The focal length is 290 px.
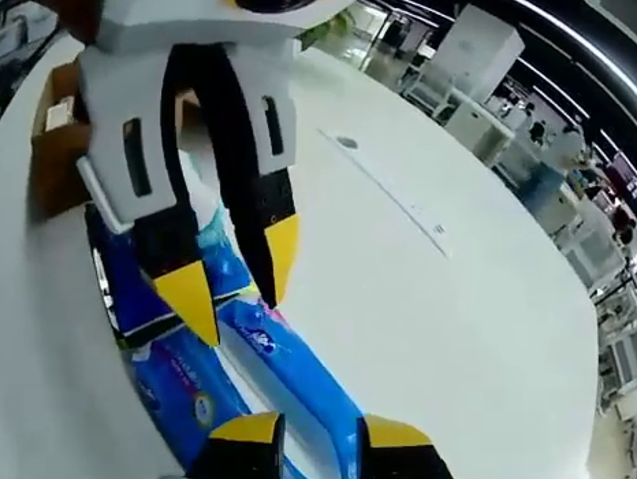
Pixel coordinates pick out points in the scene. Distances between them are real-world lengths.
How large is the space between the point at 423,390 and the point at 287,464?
0.526 feet

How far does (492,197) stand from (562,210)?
2403 millimetres

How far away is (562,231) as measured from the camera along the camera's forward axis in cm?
203.5

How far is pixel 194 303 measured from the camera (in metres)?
0.10

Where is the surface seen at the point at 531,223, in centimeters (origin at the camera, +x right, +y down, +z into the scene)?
(60.9, -6.9, 67.0)

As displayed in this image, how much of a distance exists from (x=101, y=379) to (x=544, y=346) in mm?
547

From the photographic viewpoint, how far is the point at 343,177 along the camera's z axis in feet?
1.30

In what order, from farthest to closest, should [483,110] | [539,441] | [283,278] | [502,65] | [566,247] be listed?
[502,65]
[483,110]
[566,247]
[539,441]
[283,278]

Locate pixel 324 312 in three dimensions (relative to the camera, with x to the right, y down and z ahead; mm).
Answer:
(5, 62, 237)

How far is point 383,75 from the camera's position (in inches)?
173.09

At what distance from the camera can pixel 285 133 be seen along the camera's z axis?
11.8 cm

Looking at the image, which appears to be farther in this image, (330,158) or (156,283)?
(330,158)

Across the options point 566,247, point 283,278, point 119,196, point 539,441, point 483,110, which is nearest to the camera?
point 119,196

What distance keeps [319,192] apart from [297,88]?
1.292 feet

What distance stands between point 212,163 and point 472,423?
1.299 ft

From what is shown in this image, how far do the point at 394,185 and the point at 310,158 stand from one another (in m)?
0.14

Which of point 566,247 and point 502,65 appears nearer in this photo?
point 566,247

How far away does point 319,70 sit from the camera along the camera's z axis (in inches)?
32.11

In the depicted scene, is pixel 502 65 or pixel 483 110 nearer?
pixel 483 110

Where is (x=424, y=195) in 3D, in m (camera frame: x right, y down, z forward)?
(0.175, -0.078, 0.457)

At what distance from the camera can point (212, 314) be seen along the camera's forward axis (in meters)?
0.11

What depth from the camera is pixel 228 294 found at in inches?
7.58

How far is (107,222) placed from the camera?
77mm
